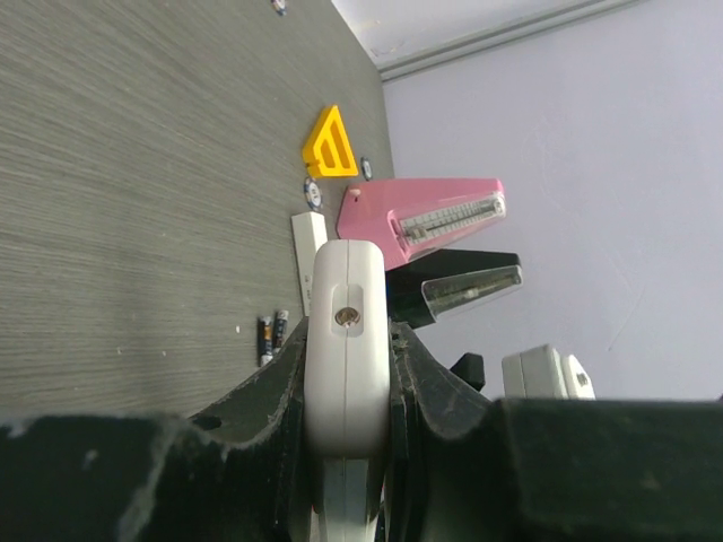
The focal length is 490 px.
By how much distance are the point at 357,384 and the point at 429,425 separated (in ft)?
0.094

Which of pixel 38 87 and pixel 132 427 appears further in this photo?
pixel 38 87

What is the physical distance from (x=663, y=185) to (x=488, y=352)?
39.7 cm

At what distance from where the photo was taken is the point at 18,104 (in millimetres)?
245

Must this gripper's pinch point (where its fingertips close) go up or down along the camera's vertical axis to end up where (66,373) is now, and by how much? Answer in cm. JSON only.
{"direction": "down", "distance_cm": 3.2}

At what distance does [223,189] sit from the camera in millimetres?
399

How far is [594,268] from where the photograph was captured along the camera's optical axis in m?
0.806

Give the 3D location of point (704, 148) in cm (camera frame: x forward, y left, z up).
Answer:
(77.3, -55.2, 19.7)

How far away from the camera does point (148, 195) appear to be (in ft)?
1.045

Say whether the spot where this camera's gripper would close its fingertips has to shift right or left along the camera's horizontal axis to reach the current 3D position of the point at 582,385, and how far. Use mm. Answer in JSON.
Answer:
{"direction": "right", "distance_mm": 94}

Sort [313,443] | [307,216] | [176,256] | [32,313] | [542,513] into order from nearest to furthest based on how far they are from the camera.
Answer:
[542,513], [313,443], [32,313], [176,256], [307,216]

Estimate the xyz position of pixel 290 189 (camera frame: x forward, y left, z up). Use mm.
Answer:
(511, 73, 85)

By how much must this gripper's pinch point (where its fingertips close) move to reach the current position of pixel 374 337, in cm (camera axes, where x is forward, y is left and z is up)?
(-4.6, -0.5, 0.5)

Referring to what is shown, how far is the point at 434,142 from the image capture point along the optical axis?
94.1 cm

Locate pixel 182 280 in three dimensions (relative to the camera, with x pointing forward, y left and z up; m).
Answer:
(0.334, 0.122, -0.007)

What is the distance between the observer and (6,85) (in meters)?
0.241

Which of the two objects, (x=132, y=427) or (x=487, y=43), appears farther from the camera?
(x=487, y=43)

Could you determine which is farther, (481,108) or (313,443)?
(481,108)

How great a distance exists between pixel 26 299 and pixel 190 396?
0.399ft

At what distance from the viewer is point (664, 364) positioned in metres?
0.750

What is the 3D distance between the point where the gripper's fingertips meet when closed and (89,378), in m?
0.180

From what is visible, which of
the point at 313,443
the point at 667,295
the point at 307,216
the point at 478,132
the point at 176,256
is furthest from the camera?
the point at 478,132

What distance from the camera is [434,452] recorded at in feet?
0.205

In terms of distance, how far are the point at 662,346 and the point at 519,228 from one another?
0.293 m

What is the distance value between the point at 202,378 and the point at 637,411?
33.3cm

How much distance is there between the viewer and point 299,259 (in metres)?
0.492

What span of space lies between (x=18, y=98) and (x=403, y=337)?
0.243m
